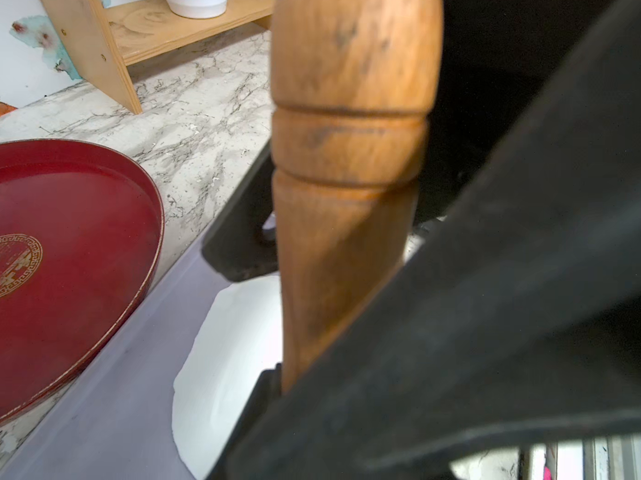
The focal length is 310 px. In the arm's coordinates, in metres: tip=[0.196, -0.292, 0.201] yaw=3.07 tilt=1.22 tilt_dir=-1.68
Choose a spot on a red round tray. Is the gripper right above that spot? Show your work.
Red round tray: at (22, 229)
Spot straight below the gripper: (299, 463)
Offset right in the image ~ -0.295 m
Offset up in the image ~ 0.175 m
Image right, in the arm's axes = (cos(yaw), sin(yaw)) = (cos(3.07), sin(3.07)) = (-0.997, 0.072)
Image up, in the arm's axes = (-sin(yaw), cos(yaw)) = (-0.072, -0.997)
Move = offset right * image right + offset up * image up = -0.295 * (-0.997, 0.072) + 0.175 * (-0.072, -0.997) = (0.282, -0.196) m
New position = tip + move = (0.196, -0.292) + (0.282, -0.196) = (0.478, -0.488) m
Length of the move = sqrt(0.282**2 + (-0.196)**2) = 0.343 m
Lined up (within 0.02 m)? 0.343 >= 0.02, so no
